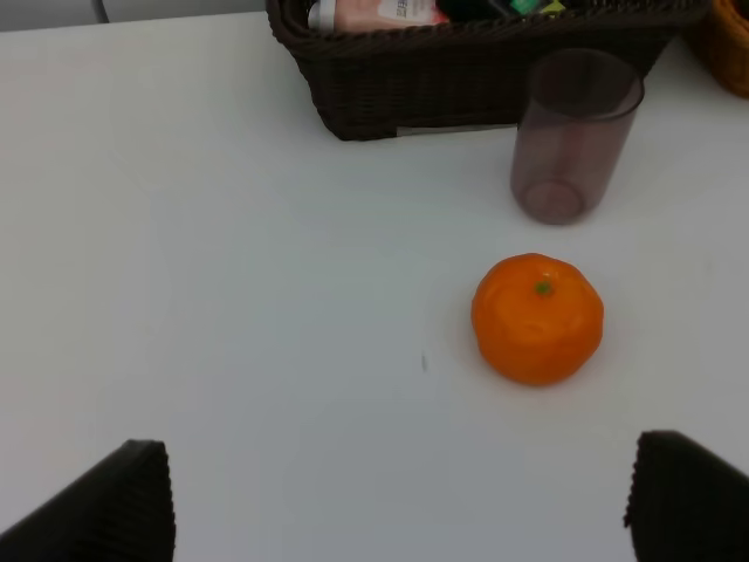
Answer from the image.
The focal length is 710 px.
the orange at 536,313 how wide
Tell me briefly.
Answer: Side to side, the width of the orange at 536,313 is about 7.4 centimetres.
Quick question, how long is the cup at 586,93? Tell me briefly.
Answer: The estimate for the length of the cup at 586,93 is 11.3 centimetres.
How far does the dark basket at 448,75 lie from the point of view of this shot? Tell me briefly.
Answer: The distance from the camera to the dark basket at 448,75 is 50.6 centimetres.
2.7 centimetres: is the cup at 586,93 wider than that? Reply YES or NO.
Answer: YES
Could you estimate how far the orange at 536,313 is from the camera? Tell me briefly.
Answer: The distance between the lens and the orange at 536,313 is 39.4 centimetres.
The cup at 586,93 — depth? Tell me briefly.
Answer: From the viewpoint of this photo, the cup at 586,93 is 44.9 centimetres away.
